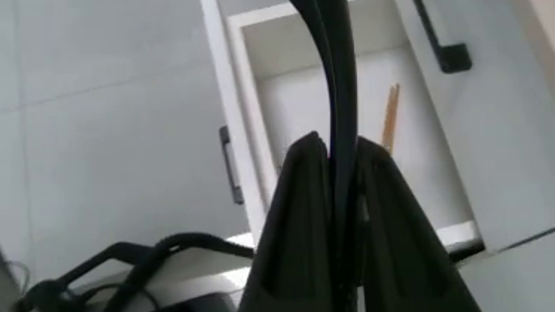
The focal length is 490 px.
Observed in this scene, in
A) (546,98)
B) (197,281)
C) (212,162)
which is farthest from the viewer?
(212,162)

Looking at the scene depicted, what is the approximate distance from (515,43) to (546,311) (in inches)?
7.59

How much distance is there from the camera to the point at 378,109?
2.118ft

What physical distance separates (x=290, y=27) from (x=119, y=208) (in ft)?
2.082

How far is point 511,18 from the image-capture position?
287 mm

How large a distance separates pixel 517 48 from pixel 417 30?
191 mm

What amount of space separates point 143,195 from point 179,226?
10.8cm

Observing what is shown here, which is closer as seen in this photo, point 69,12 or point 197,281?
point 197,281

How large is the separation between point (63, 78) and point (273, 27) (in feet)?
2.471

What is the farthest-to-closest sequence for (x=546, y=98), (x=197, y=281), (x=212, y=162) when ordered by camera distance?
(x=212, y=162), (x=197, y=281), (x=546, y=98)

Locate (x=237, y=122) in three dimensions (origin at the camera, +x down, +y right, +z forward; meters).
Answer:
(-0.033, -0.041, 0.499)

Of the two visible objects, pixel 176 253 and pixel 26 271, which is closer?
pixel 176 253

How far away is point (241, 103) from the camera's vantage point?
1.694ft

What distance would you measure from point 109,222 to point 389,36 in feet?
2.360

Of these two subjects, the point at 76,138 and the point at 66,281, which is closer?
the point at 66,281

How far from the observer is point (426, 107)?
63.5 centimetres

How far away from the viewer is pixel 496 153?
1.173 feet

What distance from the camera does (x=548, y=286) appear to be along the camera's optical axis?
0.323 meters

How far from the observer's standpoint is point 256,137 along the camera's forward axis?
0.531 meters

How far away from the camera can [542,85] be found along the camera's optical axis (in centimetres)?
27.1

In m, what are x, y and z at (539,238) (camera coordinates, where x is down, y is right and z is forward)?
(0.057, 0.178, 0.319)

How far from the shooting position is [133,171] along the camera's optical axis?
1.073 m

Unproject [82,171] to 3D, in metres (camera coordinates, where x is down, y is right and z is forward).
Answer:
(0.036, -0.431, 1.097)
